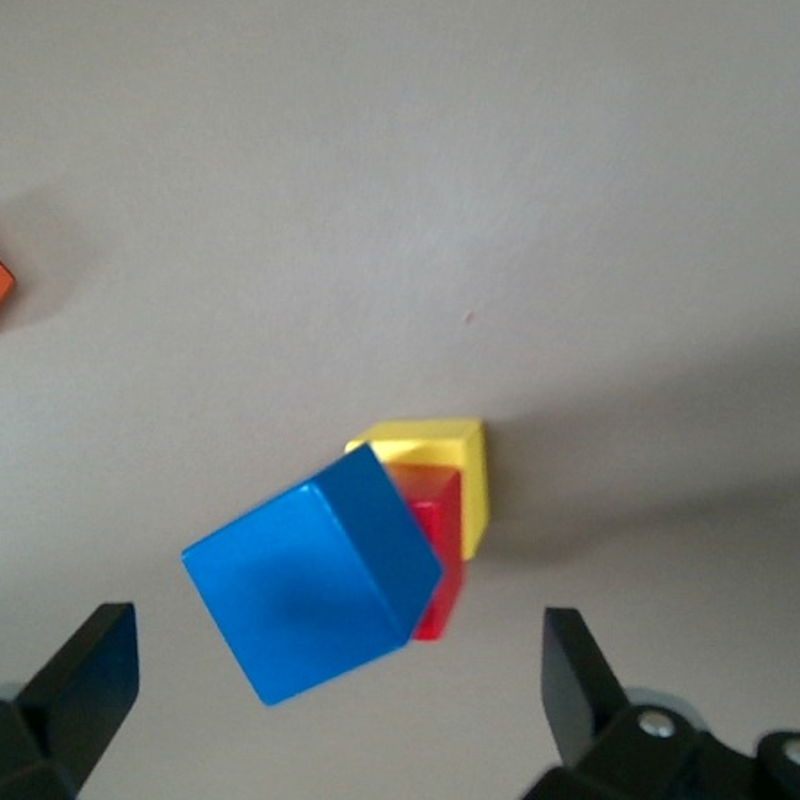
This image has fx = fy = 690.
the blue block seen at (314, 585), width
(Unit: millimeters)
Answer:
Around 59 mm across.
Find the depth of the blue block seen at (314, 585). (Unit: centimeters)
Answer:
Roughly 17 cm.
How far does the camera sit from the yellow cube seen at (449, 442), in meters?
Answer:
The yellow cube seen at (449, 442) sits about 0.27 m away.
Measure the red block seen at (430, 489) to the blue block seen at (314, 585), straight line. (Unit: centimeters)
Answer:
approx 7 cm
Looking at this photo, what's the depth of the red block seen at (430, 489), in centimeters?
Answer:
It's about 23 cm away.
